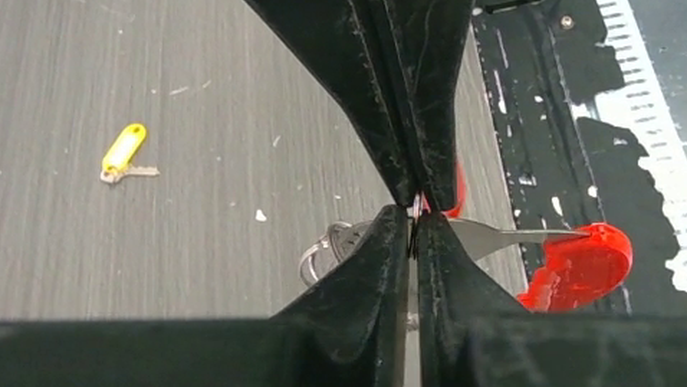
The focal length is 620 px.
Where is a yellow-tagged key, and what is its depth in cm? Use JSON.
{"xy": [117, 161], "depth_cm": 52.5}
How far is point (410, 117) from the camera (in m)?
0.11
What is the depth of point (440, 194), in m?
0.13
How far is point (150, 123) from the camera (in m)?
0.54
